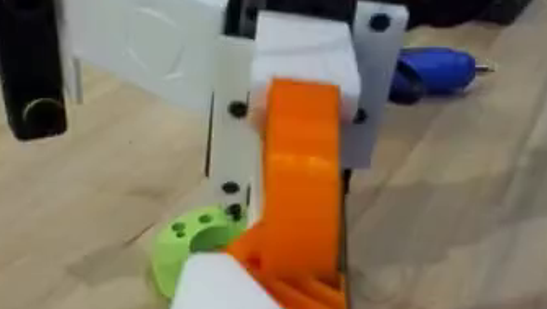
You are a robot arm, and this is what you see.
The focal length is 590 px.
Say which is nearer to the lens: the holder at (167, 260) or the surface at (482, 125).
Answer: holder at (167, 260)
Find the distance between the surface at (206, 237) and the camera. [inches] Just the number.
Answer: 16.5
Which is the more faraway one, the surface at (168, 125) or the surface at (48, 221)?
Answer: surface at (168, 125)
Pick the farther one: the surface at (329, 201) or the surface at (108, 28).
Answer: surface at (108, 28)
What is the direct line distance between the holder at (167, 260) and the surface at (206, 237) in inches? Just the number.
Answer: 1.4
